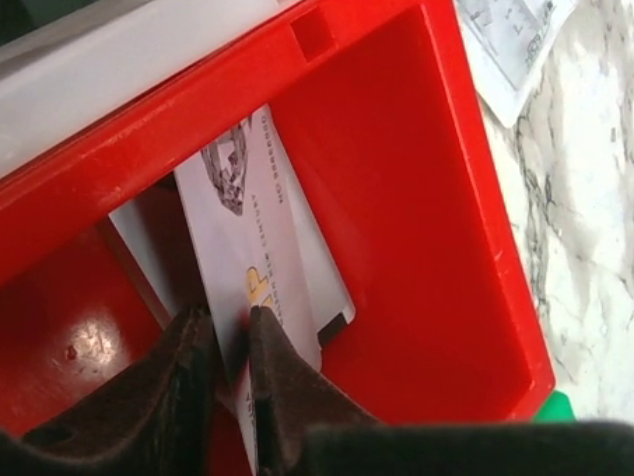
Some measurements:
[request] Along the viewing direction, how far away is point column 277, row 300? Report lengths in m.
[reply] About 0.159m
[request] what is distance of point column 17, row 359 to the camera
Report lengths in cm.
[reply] About 14.6cm
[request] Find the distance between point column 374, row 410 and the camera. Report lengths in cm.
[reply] About 18.3cm
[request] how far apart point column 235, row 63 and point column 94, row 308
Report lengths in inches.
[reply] About 3.7in
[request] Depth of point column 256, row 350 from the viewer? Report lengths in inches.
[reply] About 4.3in
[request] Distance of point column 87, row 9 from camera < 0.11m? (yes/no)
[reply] No
